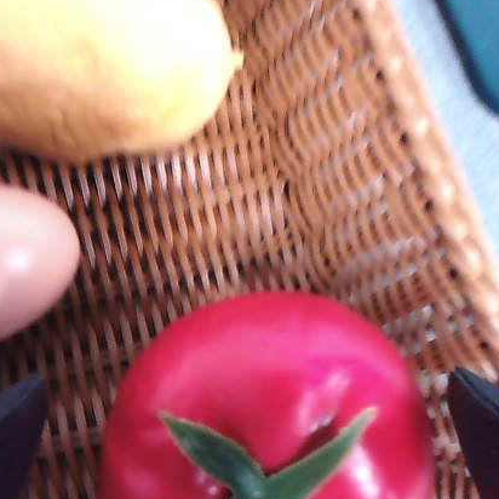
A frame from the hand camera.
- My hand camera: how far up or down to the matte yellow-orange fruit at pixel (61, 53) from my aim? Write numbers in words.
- Sixty-nine millimetres up
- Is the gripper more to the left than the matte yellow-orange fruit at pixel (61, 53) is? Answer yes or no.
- No
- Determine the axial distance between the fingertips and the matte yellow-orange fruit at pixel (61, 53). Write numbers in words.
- Forty-seven millimetres
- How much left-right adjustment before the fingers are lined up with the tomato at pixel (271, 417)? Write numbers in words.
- Three millimetres to the right
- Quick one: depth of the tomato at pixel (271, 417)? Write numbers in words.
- One hundred eleven millimetres
